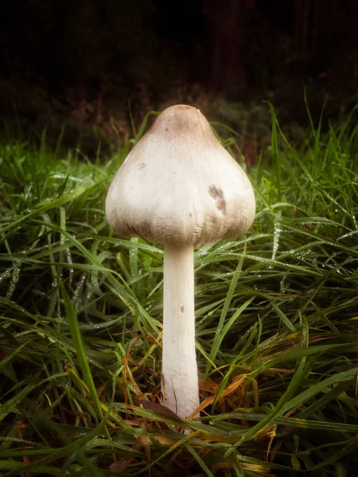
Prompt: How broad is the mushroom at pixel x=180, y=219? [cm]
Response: Approx. 6.0 centimetres.

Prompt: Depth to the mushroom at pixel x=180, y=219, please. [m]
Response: Approx. 0.264 metres.

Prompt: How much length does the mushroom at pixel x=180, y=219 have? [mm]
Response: Approx. 134 millimetres.

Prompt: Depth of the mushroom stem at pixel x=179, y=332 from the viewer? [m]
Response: Approx. 0.298 metres.

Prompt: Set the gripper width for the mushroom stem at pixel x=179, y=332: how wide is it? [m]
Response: Approx. 0.014 metres.

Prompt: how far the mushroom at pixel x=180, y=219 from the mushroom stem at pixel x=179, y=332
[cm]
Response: Approx. 6.3 centimetres.

